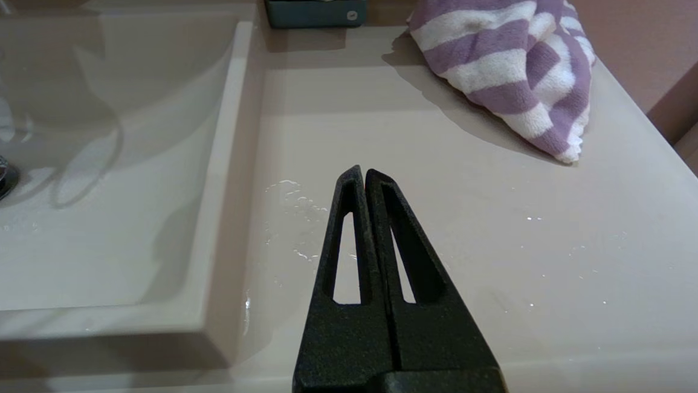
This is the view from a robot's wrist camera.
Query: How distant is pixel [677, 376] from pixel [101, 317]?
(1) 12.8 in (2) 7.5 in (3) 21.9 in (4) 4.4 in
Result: 1
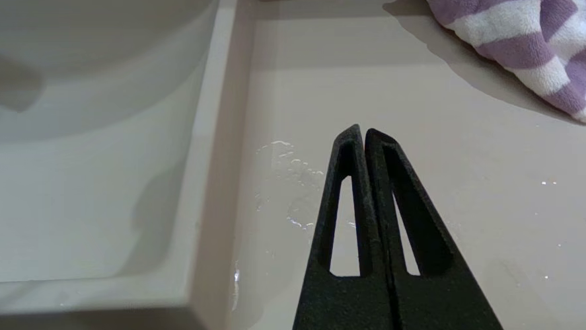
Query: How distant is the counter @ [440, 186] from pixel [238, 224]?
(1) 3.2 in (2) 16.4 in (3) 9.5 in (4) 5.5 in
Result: 4
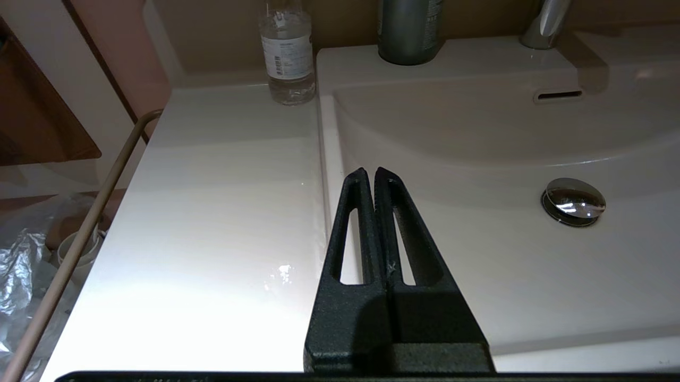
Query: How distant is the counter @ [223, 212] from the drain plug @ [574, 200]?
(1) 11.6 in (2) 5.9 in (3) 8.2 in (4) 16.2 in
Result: 4
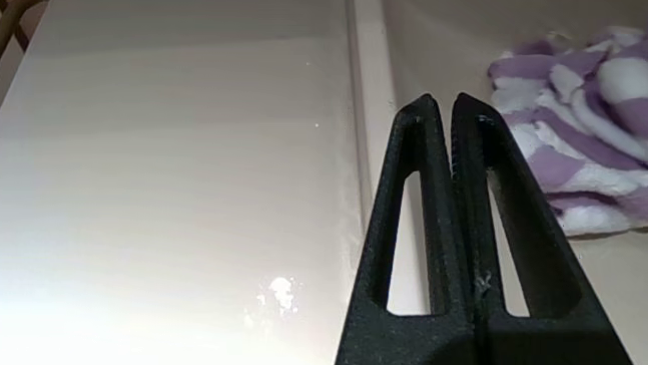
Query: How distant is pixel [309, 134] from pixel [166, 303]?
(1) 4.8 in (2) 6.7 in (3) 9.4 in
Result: 1
